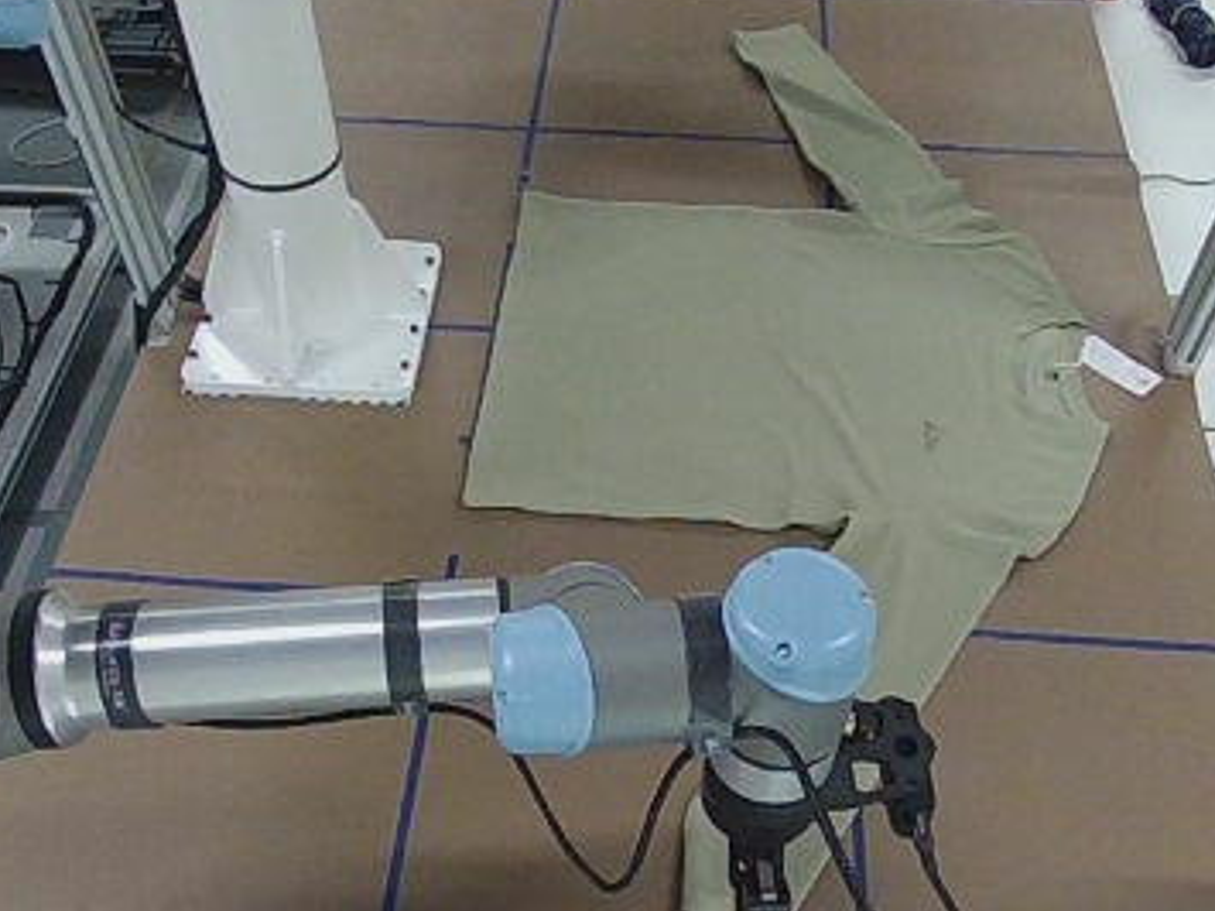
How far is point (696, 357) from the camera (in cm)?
145.0
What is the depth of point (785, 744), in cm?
66.5
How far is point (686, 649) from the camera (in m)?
0.626
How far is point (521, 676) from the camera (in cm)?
62.0
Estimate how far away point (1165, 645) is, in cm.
122.4
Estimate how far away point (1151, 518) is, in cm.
131.5
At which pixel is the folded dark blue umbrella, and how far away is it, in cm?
(1172, 5), 204.0 cm
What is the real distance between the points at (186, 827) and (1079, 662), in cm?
84.2
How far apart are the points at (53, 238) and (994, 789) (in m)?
2.390
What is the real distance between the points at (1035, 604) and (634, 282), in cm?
62.0
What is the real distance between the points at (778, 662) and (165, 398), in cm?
102.5
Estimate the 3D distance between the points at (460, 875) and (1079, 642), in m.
0.633
